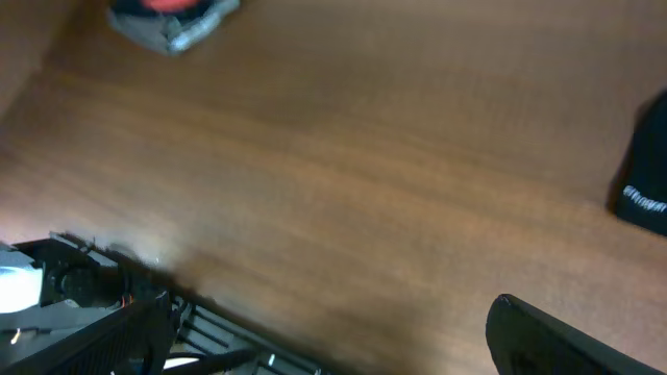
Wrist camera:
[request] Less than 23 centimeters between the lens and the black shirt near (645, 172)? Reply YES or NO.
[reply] NO
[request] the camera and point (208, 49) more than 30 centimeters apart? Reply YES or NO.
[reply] YES
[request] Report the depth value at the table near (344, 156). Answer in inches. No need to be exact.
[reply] Its depth is about 22 inches.
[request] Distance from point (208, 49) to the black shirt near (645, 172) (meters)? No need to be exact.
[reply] I'd say 0.76 meters.
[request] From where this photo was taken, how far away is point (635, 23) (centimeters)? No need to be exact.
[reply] The depth is 51 centimeters.
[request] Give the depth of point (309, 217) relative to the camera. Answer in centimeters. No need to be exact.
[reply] Around 53 centimeters.
